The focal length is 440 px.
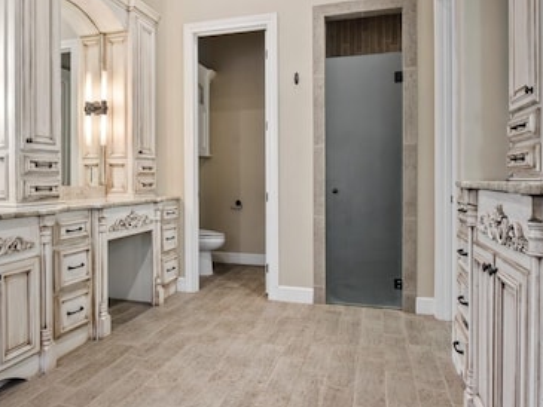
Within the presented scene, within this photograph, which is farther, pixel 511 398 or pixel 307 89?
pixel 307 89

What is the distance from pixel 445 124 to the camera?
3.19 m

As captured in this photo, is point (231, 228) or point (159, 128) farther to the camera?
point (231, 228)

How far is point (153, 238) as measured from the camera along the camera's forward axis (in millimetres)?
3478

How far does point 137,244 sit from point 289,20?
2229mm

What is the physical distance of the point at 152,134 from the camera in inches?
147

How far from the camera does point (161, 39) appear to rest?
12.5 ft

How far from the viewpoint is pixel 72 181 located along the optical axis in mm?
3177

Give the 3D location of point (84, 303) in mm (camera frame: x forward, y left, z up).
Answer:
(2618, 1164, -618)

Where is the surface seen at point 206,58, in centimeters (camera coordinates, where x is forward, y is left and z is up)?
(507, 79, 173)

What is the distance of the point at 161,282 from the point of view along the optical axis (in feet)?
11.6

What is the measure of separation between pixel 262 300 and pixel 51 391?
188 centimetres

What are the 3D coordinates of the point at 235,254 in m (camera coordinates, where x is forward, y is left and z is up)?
(5.19, 0.45, -0.60)

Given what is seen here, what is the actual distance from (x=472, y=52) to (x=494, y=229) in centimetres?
121

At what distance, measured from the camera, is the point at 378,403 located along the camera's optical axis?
2.06 metres

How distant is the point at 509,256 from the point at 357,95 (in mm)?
2380

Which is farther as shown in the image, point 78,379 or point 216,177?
point 216,177

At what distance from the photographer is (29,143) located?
2.35 metres

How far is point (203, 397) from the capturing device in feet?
6.69

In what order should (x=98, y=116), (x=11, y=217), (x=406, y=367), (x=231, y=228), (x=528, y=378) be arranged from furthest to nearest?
(x=231, y=228) → (x=98, y=116) → (x=406, y=367) → (x=11, y=217) → (x=528, y=378)

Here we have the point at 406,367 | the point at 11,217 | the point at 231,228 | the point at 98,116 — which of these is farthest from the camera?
the point at 231,228

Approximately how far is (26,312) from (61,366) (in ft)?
1.35

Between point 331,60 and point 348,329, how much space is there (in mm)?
2062
